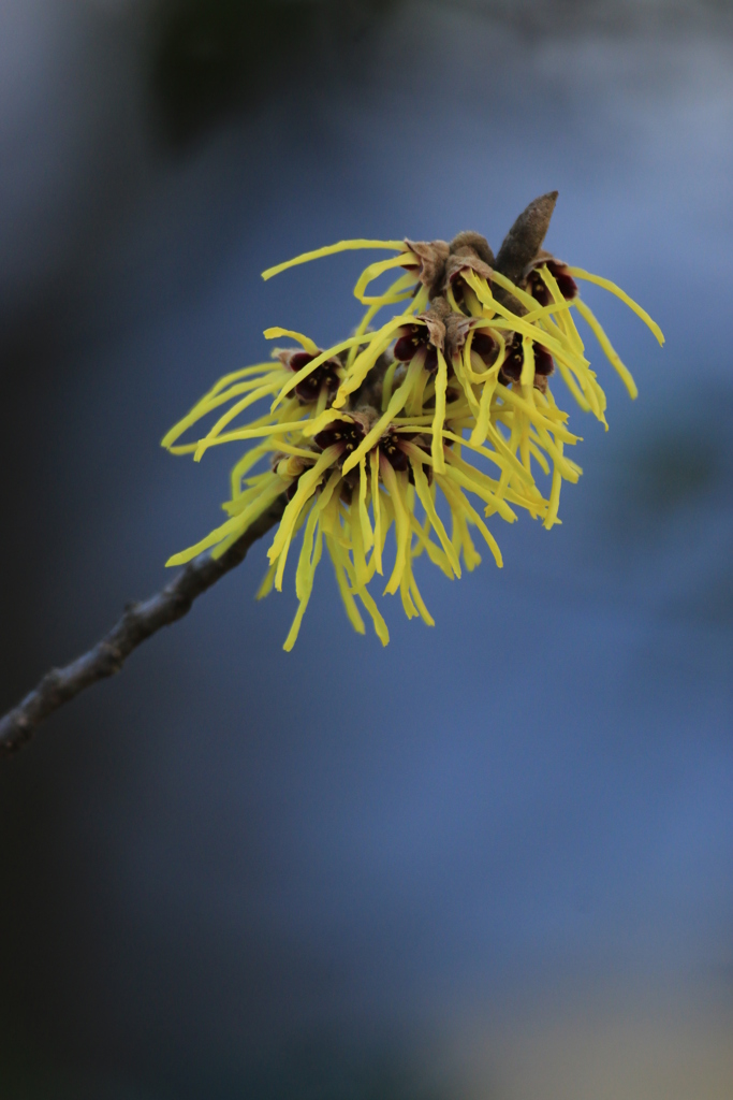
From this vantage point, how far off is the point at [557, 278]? 0.134 m
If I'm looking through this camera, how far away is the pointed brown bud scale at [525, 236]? 0.130 m
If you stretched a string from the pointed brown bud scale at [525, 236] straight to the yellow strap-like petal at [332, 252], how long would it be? 0.021 m
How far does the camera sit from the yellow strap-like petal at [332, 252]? 0.132 m
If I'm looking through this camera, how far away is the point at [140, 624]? 0.146 m
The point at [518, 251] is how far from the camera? 0.131 m
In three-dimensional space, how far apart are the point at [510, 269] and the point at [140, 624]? 0.059 m
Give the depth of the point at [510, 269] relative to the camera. 0.132 m
